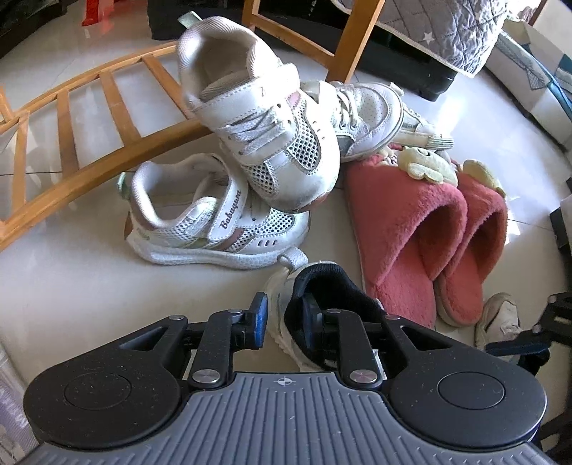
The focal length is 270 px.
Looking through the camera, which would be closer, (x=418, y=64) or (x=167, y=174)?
(x=167, y=174)

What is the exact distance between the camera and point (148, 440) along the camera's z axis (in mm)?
39

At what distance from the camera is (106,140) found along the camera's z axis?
0.817 feet

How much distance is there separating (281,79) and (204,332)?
144 millimetres

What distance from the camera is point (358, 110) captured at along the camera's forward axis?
0.761 ft

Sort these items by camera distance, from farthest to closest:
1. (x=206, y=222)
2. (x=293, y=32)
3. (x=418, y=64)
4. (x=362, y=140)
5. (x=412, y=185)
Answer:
(x=418, y=64), (x=293, y=32), (x=362, y=140), (x=412, y=185), (x=206, y=222)

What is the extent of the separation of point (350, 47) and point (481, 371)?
0.34 m

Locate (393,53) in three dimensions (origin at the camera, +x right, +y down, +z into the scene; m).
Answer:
(0.225, -0.375, 0.419)

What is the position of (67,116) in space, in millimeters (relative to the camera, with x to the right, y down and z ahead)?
(-240, -133, 202)

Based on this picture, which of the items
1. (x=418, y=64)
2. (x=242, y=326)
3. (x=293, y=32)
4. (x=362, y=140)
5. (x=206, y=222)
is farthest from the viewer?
(x=418, y=64)

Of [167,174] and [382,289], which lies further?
[382,289]

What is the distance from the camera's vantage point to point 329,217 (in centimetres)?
26.5

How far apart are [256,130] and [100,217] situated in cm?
17.5

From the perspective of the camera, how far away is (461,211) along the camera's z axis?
0.664 feet

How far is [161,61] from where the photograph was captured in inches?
12.98

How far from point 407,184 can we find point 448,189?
1.50 inches

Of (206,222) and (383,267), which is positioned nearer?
(206,222)

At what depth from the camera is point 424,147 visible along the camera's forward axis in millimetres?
280

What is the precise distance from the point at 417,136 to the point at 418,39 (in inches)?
10.84

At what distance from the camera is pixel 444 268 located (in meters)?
0.22

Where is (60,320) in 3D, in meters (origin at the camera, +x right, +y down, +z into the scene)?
(-0.193, 0.073, 0.163)

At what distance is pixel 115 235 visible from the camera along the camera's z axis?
20.9 cm

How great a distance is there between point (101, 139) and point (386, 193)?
0.32 metres
